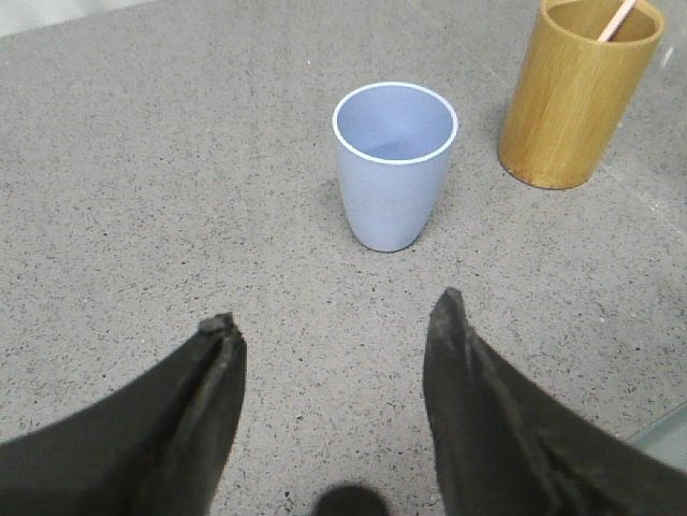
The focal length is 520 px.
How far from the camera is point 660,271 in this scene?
15.04 inches

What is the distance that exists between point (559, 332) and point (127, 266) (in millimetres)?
308

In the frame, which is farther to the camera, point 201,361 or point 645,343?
point 645,343

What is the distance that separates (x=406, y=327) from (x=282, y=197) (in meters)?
0.15

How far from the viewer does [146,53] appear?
0.57m

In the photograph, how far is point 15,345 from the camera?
1.151 ft

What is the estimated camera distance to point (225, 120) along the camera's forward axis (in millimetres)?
494

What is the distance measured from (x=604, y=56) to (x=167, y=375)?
1.146 ft

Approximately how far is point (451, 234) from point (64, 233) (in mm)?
299

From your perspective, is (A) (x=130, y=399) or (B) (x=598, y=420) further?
(B) (x=598, y=420)

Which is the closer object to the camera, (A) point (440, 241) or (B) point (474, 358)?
(B) point (474, 358)

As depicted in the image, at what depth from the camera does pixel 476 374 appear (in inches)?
3.69

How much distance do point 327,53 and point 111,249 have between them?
0.31 meters

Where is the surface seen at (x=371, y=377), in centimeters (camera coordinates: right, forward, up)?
(1.7, 33.3, -9.1)

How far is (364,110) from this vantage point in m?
0.36

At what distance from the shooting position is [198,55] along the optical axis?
0.56 metres

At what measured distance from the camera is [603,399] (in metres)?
0.32

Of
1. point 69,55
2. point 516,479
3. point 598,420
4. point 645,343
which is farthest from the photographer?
point 69,55

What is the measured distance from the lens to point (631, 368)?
33.6 cm

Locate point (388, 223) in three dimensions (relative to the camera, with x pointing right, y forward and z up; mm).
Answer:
(30, 356, 8)

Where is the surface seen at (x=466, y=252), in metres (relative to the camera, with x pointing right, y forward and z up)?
(0.091, 0.395, -0.013)

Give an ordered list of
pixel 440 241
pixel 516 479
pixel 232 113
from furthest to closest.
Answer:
1. pixel 232 113
2. pixel 440 241
3. pixel 516 479
